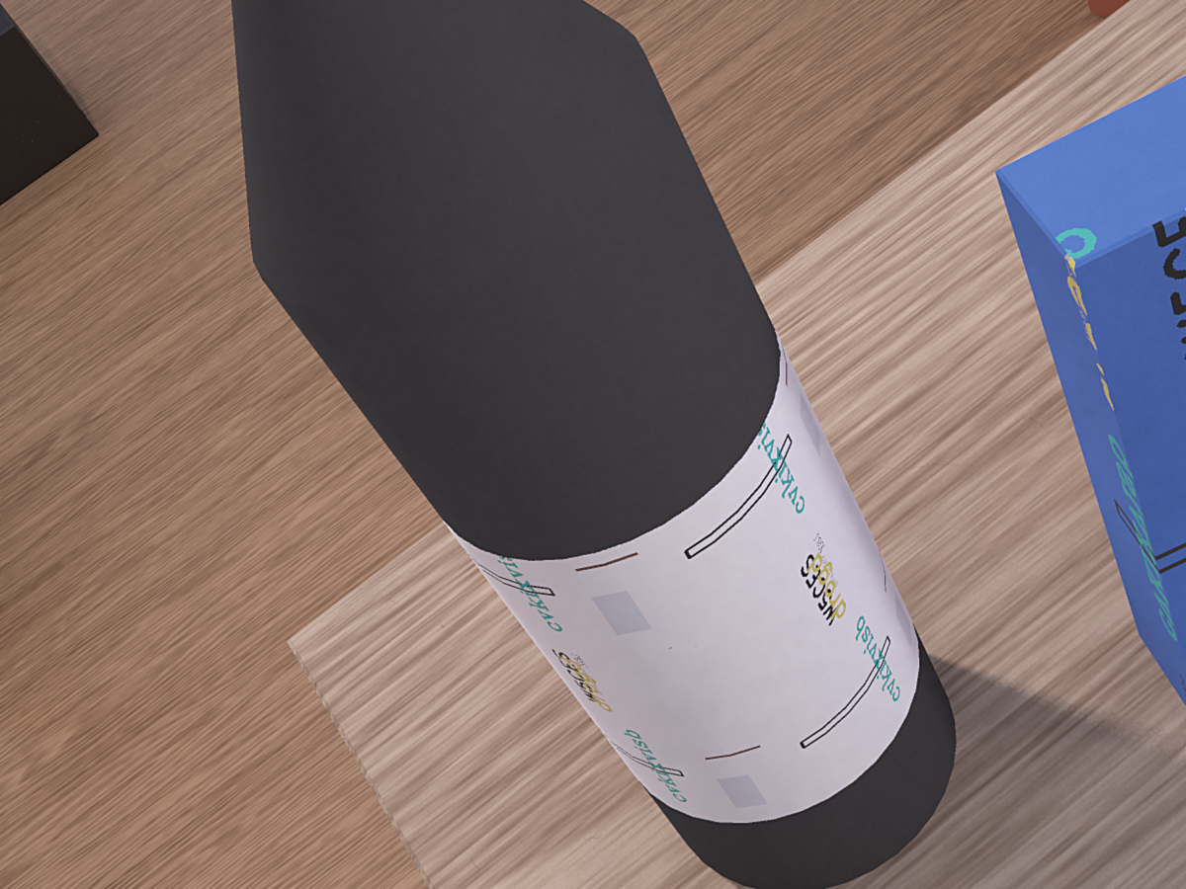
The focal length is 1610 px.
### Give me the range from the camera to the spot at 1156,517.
36.2 cm

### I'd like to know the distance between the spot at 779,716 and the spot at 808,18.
168.3 cm

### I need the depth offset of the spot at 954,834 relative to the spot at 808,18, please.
-151.5 cm

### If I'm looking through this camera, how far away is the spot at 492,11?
28.5 cm

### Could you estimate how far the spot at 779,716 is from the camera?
38.6 cm

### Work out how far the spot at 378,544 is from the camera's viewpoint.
163.8 cm

